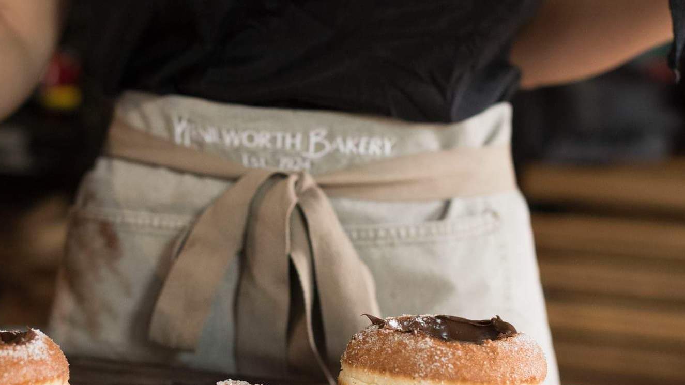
### How far is the chocolate filled doughnut @ (443, 380) from where the picture was taken, in millimeters? Spell it out.
Six hundred sixty millimetres

